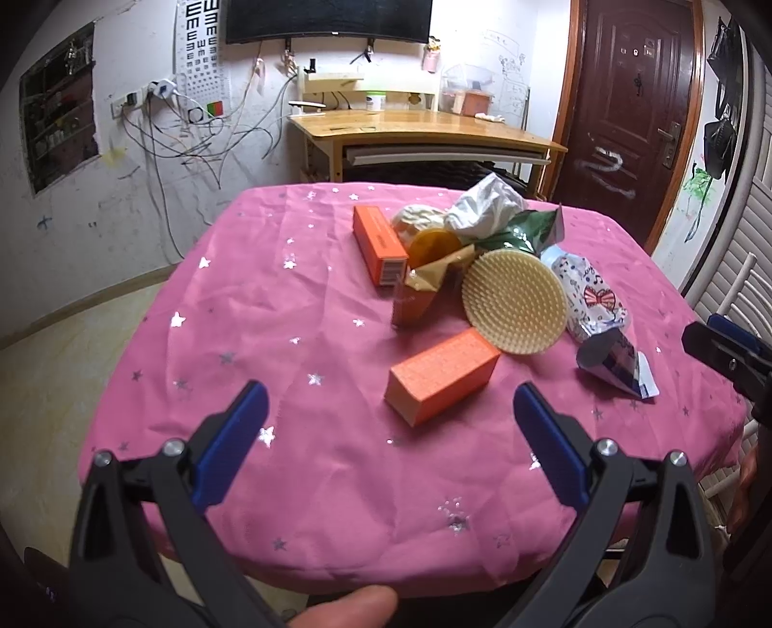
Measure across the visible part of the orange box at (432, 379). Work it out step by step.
Actual span ~ 5.9 cm
Edge pixels: (390, 405), (491, 345)
Apparent span = sqrt((491 - 390)**2 + (405 - 345)**2) = 117 px
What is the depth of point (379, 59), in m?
1.10
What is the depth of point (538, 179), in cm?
120.9
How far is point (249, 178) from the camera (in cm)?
123.3
